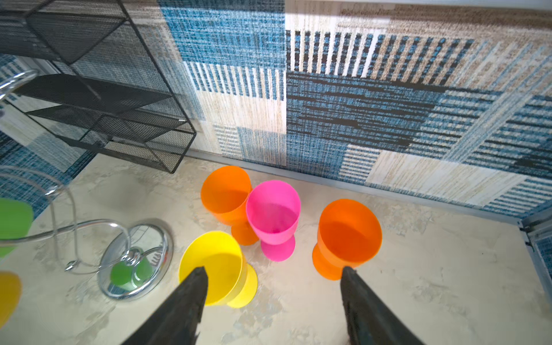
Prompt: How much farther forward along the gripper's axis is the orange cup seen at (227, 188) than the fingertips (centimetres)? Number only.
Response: 25.0

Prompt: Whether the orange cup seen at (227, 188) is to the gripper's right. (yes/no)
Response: No.

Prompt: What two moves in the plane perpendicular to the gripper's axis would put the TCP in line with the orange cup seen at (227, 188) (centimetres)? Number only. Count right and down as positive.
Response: -8.9, 10.4

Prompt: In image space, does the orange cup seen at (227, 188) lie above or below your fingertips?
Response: Above.

